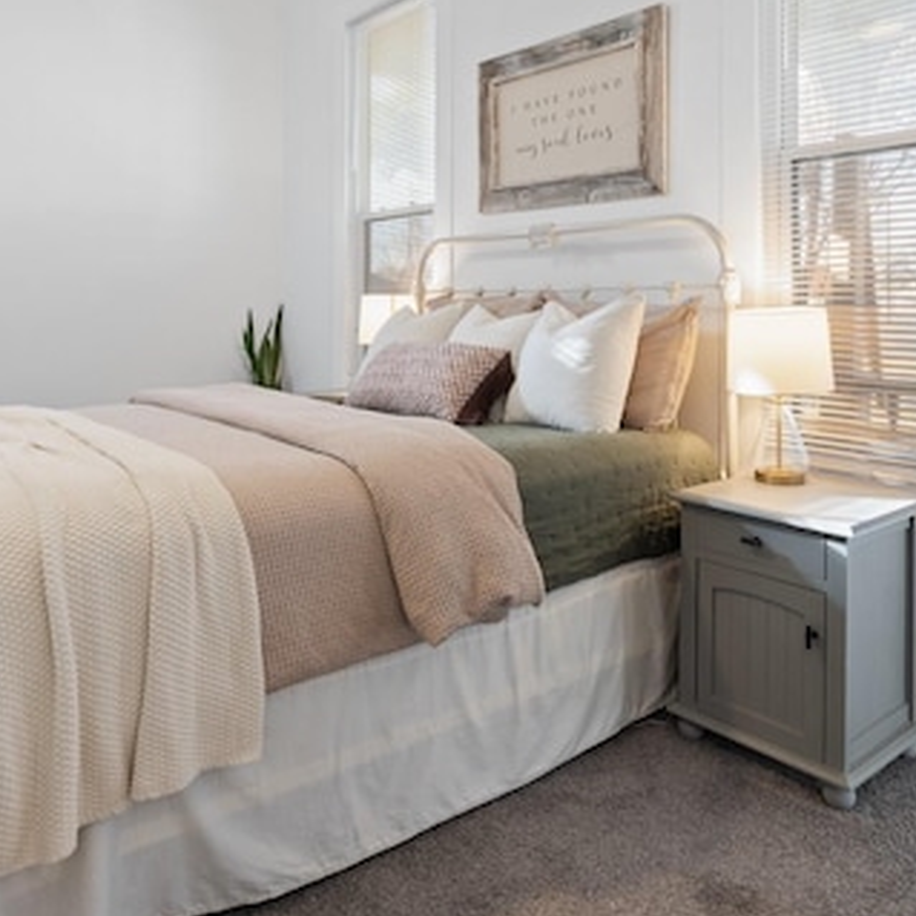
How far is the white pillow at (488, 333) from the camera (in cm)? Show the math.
Opposite edges: (447, 340), (540, 310)
Actual span ≈ 32.7 cm
Span in the image = √((540 - 447)² + (340 - 310)²) = 98 px
Focal length ≈ 850 px
Distance from the camera = focal length × actual span / span in the image = 850 × 32.7 / 98 = 283.6 cm
